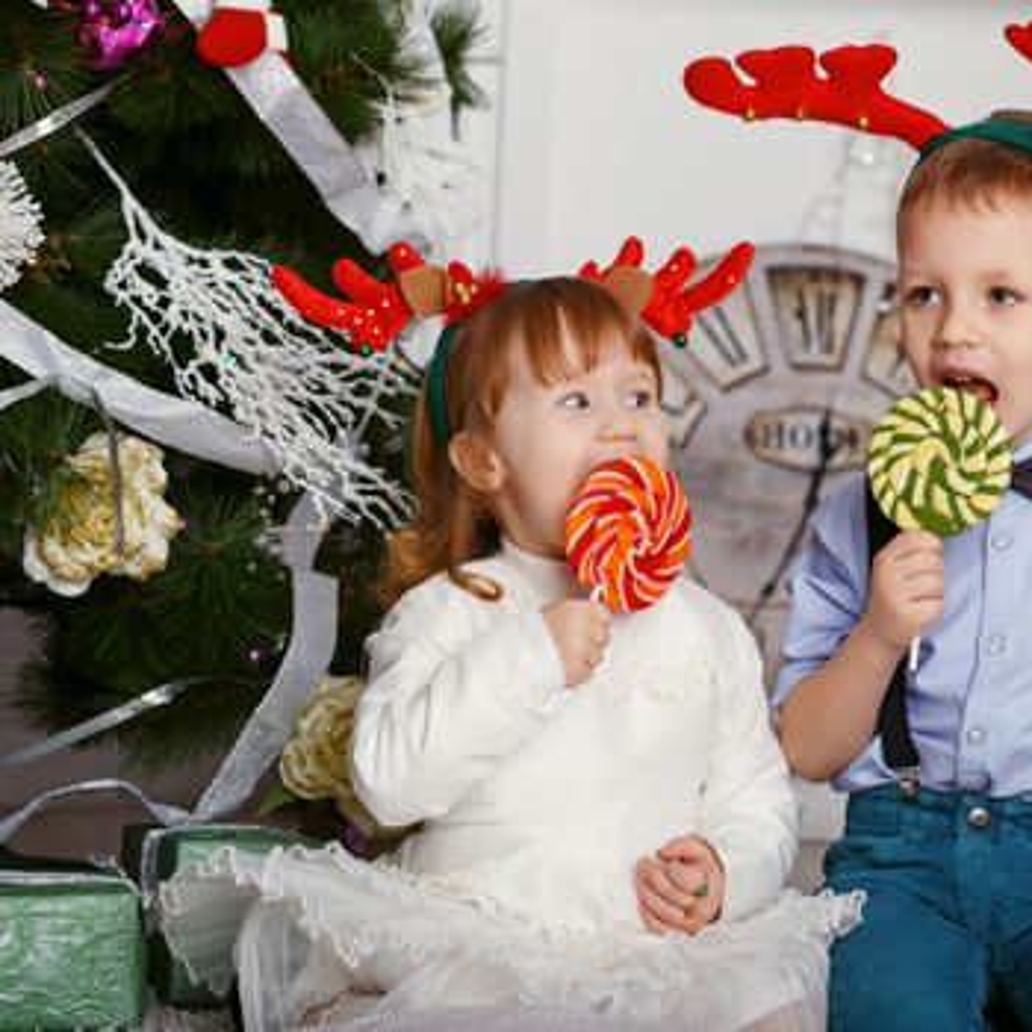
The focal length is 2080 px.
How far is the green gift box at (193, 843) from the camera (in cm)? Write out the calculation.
Opposite edges: (121, 842), (310, 842)
Real span ~ 18.5 cm
Apparent span = 310 - 121 = 189 px
Depth = focal length * real span / apparent span = 2080 * 18.5 / 189 = 203.6 cm
